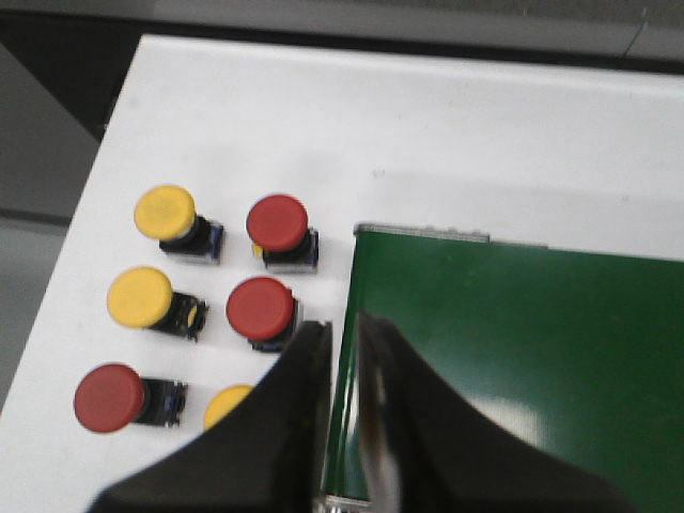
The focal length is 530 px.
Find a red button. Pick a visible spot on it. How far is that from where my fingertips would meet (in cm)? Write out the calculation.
Where the fingertips would meet: at (341, 384), depth ≈ 11.6 cm
Red button: at (110, 394), depth ≈ 29.1 cm
Ahead = object depth - fingertip depth = 29.1 - 11.6 = 17.5 cm
Right of the fingertips ≈ -12.7 cm
Down from the fingertips ≈ 5.4 cm
Total distance = √(ahead² + right² + down²) = √(17.5² + (-12.7)² + 5.4²) = 22.3 cm
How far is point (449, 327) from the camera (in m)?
0.295
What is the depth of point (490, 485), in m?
0.054
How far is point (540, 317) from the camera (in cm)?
29.3
